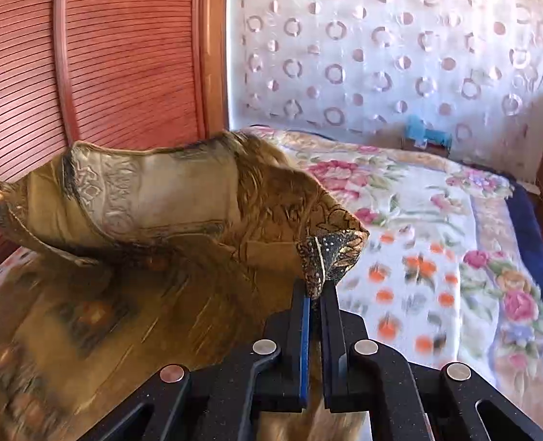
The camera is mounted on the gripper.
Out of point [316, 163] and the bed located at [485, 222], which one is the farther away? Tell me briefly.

Point [316, 163], I'd say.

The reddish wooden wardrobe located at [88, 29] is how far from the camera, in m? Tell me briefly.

Approximately 0.71 metres.

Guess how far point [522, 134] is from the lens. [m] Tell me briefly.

1.42 metres or so.

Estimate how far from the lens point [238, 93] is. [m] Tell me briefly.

Its depth is about 2.27 metres.

